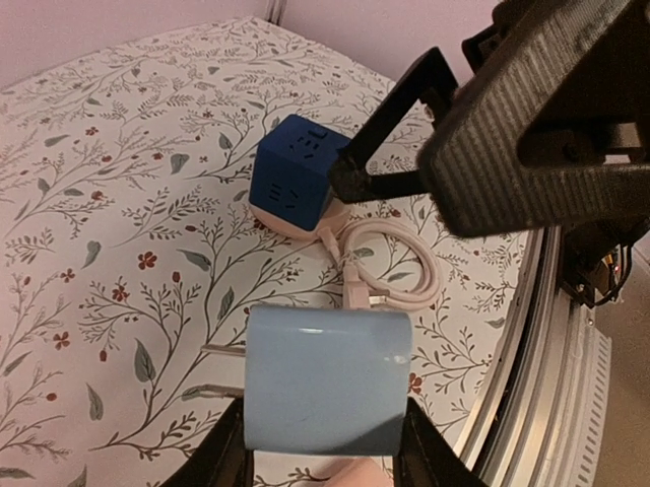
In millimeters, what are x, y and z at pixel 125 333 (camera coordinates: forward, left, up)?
(211, 138, -67)

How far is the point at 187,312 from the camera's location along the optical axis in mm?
236

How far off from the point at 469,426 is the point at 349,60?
631 mm

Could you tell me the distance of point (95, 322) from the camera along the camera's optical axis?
0.685 ft

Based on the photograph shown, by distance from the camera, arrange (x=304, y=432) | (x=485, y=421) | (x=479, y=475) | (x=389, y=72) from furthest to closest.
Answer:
(x=389, y=72)
(x=485, y=421)
(x=479, y=475)
(x=304, y=432)

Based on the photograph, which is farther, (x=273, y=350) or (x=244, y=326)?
(x=244, y=326)

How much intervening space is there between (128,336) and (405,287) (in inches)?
9.07

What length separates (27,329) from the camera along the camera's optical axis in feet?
0.608

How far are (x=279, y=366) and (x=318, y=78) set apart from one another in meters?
0.530

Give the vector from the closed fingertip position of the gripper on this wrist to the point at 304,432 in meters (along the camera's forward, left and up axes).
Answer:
(-0.014, 0.005, 0.003)

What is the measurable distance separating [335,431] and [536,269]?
424 mm

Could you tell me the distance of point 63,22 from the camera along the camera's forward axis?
35.8 cm

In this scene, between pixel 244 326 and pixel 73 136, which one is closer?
pixel 244 326

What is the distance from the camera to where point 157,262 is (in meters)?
0.253

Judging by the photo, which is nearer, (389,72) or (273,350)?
(273,350)

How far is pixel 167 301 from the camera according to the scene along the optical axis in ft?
0.774

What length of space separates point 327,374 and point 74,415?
0.199 metres

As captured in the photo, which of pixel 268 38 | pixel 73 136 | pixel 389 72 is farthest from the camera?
pixel 389 72

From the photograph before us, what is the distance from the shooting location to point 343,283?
11.35 inches

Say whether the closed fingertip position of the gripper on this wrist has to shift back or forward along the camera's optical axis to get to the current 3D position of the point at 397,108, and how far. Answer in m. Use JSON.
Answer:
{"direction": "forward", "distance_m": 0.037}

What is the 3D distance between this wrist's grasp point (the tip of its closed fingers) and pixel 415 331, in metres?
0.201

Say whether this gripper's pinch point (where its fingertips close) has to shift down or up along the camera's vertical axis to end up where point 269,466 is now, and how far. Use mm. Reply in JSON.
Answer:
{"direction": "down", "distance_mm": 90}

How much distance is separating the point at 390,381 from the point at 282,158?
0.183m

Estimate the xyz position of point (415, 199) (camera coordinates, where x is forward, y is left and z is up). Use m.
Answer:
(0.386, -0.108, 0.045)

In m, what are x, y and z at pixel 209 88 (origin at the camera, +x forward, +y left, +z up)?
(0.429, 0.154, 0.205)

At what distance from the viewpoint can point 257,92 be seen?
1.474 feet

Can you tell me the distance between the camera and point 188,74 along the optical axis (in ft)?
1.456
